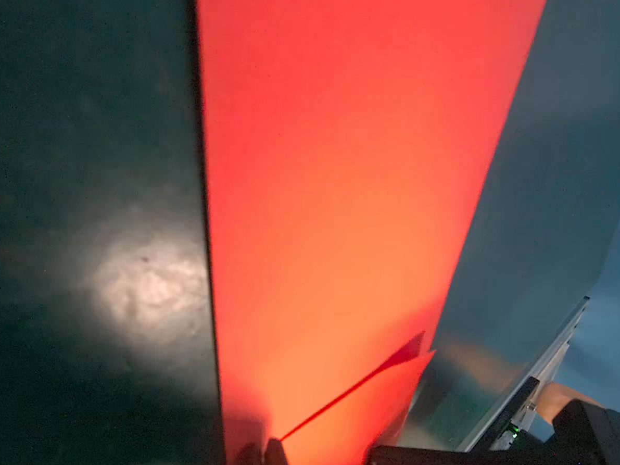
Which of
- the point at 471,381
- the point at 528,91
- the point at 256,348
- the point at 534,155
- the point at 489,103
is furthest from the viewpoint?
the point at 471,381

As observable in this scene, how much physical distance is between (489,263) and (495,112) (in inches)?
3.29

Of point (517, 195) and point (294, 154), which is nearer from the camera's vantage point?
point (294, 154)

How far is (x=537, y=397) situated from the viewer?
543mm

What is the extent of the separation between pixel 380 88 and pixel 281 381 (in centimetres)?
6.9

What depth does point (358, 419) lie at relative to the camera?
0.13 meters

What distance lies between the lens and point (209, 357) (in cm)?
7.0

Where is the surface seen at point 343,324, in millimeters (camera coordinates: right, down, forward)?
(9, 25, 102)

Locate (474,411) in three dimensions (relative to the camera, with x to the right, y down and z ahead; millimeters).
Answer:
(126, 131, 289)

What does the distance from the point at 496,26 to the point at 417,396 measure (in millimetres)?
145

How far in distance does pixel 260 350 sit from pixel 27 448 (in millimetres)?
46

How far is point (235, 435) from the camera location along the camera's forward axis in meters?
0.08

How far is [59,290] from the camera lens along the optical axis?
4.5 centimetres

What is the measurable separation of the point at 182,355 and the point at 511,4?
114 mm

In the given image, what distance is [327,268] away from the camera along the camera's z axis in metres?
0.09

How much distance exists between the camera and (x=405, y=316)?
0.424 feet

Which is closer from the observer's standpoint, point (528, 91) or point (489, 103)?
point (489, 103)

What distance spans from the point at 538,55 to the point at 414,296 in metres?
0.09

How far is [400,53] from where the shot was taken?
2.99 inches

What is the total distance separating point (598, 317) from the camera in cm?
56.4

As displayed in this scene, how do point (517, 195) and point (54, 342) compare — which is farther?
point (517, 195)

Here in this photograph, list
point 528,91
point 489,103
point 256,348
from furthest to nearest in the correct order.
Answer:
point 528,91, point 489,103, point 256,348

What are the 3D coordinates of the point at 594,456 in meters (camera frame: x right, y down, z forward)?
(0.112, 0.084, 0.154)
